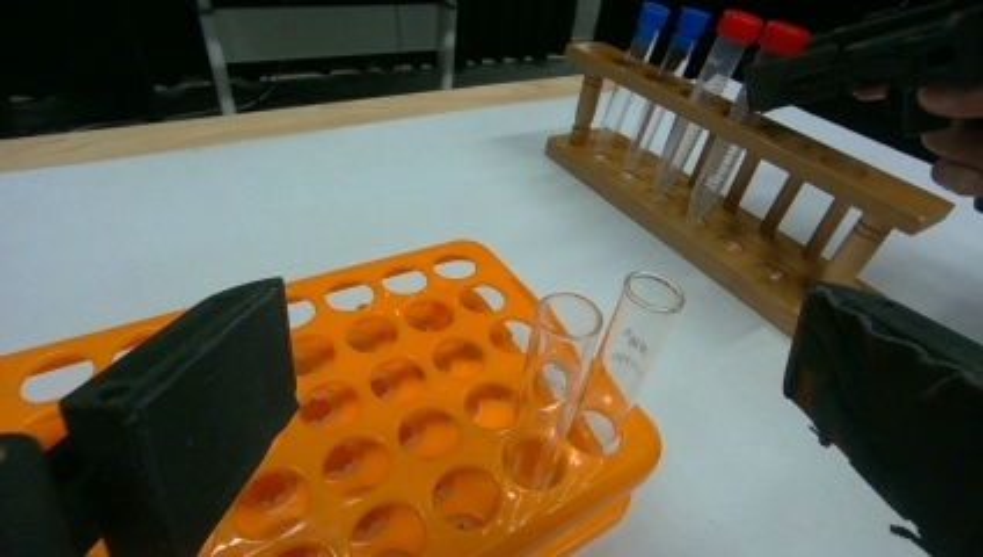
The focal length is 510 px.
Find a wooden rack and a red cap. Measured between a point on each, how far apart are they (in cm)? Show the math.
Wooden rack: at (763, 265), depth ~ 29.7 cm
Red cap: at (738, 29), depth ~ 26.5 cm
Difference across the image ~ 12.8 cm
Depth difference = 29.7 - 26.5 = 3.2 cm
Straight-line distance = sqrt(difference across the image**2 + depth difference**2) = sqrt(12.8**2 + 3.2**2) = 13.2 cm
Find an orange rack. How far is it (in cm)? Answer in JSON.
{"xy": [381, 481], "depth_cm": 13.6}
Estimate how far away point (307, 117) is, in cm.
46.0
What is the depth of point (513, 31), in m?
2.437
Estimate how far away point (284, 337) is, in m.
0.082
